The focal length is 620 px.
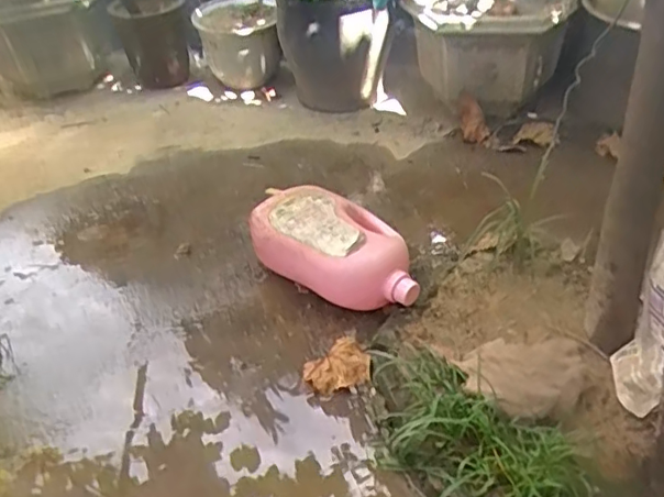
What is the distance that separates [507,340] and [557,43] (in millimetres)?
911

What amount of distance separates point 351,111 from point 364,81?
0.104m

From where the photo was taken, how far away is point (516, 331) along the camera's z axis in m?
1.017

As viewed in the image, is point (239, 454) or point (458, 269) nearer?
point (458, 269)

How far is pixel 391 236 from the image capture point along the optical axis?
1103mm

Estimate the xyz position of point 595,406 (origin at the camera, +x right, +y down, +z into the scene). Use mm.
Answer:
(368, 220, 872)

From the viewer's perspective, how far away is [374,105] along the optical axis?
6.075 ft

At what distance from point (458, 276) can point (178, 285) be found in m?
0.543

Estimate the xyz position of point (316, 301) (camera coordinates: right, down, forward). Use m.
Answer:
(-0.030, 0.101, 1.180)

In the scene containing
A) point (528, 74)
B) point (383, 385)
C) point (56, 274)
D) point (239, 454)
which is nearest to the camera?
point (383, 385)

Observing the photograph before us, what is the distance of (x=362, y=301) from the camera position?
44.77 inches

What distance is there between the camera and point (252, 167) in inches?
63.11

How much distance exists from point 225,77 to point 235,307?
1.023 m

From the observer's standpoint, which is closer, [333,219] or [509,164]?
[333,219]

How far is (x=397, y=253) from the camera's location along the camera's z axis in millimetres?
1104

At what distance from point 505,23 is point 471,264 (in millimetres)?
678

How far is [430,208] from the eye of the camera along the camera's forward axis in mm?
1458

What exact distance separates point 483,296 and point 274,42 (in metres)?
1.122

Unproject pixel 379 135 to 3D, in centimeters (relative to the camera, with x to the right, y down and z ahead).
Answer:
(12.9, -30.3, 167.9)

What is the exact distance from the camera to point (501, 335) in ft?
3.338

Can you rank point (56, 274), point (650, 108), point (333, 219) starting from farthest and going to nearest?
point (56, 274)
point (333, 219)
point (650, 108)

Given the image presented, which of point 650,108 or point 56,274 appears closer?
point 650,108

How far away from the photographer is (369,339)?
3.463 ft
